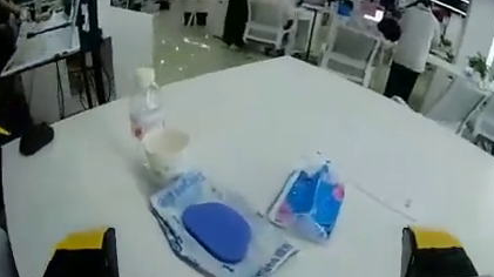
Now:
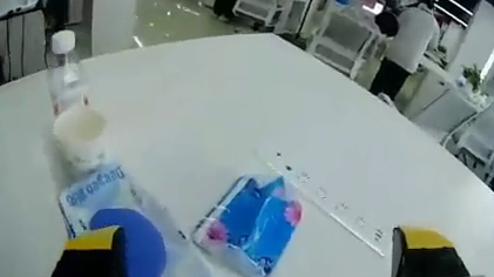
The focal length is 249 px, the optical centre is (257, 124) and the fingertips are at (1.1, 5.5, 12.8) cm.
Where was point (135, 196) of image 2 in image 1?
[216, 192]
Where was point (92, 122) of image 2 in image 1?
[176, 138]
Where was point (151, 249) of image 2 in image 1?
[237, 228]
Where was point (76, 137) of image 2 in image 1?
[165, 151]
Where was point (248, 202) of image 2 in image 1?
[303, 188]
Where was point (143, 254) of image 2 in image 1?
[230, 233]
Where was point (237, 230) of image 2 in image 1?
[300, 207]
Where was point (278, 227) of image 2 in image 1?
[329, 203]
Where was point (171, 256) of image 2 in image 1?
[255, 231]
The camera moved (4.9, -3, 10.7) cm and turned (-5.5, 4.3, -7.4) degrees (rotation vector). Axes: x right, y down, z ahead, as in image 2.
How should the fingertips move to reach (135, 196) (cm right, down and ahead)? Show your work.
Match in image 1: (216, 192)
Lens distortion: too large to triangulate
Depth ≈ 27.7 cm
Right of the camera ≈ -15.4 cm
Down from the camera ≈ 9.1 cm
From the fingertips = (right, down, depth) - fingertips = (-15.4, 9.1, 27.7) - (1.1, 5.5, 12.8) = (-16.5, 3.6, 14.9) cm
Between the fingers? no
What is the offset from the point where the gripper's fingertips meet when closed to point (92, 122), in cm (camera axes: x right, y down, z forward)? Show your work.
Match in image 1: (176, 138)
Lens distortion: too large to triangulate
Depth ≈ 26.2 cm
Right of the camera ≈ -20.8 cm
Down from the camera ≈ -0.2 cm
From the fingertips = (right, down, depth) - fingertips = (-20.8, -0.2, 26.2) - (1.1, 5.5, 12.8) = (-21.9, -5.7, 13.4) cm
Between the fingers? no
